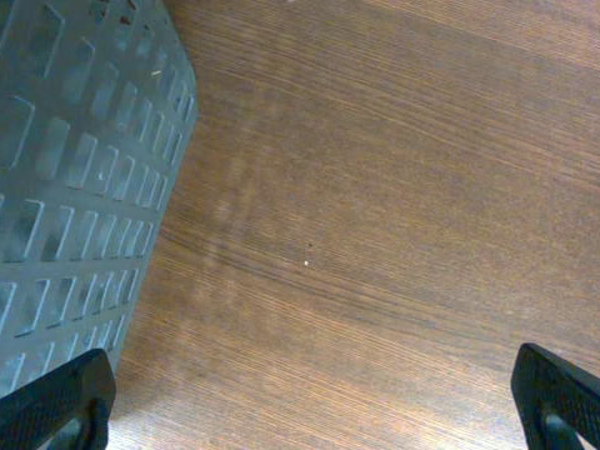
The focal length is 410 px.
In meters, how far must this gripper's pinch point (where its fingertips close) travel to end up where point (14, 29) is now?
0.159

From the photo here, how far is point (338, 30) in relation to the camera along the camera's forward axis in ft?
1.225

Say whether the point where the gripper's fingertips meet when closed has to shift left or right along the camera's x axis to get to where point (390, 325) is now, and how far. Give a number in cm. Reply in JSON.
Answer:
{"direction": "right", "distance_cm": 7.4}

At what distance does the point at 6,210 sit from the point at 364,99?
28.3cm

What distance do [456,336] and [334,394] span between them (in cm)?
11.3

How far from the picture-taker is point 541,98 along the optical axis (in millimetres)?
348

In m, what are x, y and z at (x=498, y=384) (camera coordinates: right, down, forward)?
(0.164, 0.132, 0.325)

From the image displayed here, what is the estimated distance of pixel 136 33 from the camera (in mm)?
234

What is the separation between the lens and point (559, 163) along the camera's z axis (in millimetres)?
340

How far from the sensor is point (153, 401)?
1.155 feet

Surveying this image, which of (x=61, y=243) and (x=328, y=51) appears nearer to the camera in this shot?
(x=61, y=243)

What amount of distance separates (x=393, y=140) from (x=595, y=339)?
0.777 feet

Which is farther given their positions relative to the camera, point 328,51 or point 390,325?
point 328,51

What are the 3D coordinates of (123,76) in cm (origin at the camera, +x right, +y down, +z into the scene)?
(-9.9, -8.3, 23.1)

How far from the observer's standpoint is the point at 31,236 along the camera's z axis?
0.192 meters

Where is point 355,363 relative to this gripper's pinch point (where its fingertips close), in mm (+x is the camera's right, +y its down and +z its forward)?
(44, 82, 244)

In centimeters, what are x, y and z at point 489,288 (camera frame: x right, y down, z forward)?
(16.0, 5.3, 33.5)

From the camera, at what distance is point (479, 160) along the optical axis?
0.347m

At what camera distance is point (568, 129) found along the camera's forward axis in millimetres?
343

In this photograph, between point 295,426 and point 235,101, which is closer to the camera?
point 295,426

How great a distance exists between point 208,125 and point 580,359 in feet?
1.239

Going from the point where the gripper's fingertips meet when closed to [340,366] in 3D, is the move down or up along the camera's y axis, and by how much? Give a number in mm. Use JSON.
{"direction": "down", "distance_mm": 85}

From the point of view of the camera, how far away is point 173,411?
0.349 m

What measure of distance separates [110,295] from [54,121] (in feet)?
0.509

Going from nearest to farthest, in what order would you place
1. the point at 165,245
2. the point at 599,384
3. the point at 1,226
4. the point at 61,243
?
the point at 599,384 < the point at 1,226 < the point at 61,243 < the point at 165,245

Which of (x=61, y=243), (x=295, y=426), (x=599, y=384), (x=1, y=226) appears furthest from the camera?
(x=295, y=426)

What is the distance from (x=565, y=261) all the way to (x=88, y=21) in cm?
37.3
